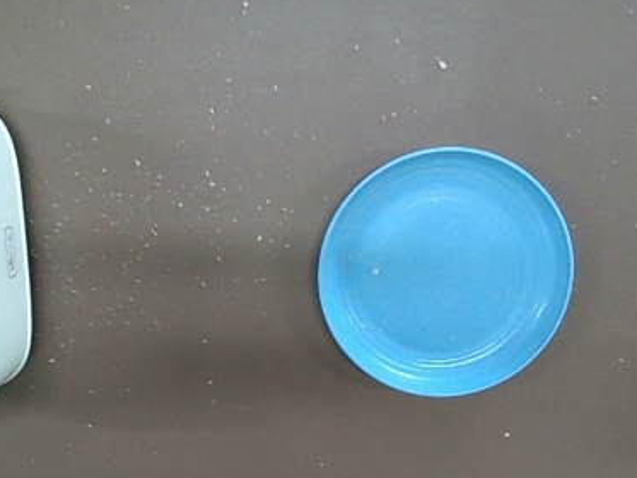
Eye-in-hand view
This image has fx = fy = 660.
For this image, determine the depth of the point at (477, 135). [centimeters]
52.0 centimeters
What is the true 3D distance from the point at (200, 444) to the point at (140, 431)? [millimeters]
51 millimeters
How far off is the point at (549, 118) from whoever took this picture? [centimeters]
52.0 centimeters
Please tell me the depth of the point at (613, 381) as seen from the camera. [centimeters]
56.0 centimeters
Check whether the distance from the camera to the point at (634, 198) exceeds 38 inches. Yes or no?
No
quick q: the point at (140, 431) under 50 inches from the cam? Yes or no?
Yes
